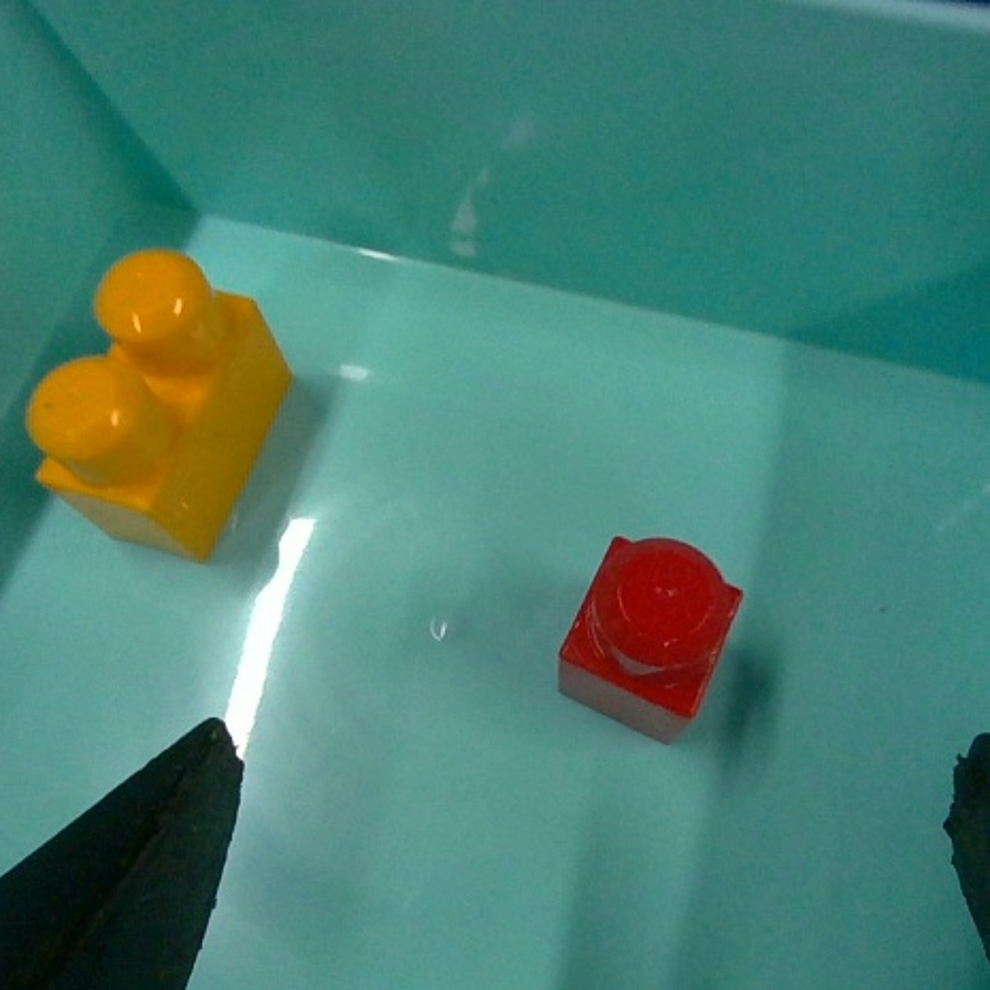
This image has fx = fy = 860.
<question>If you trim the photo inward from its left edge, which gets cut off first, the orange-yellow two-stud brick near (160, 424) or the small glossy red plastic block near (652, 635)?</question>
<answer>the orange-yellow two-stud brick</answer>
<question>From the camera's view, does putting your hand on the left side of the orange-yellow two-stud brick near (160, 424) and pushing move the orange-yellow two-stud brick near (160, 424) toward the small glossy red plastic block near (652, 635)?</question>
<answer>yes</answer>
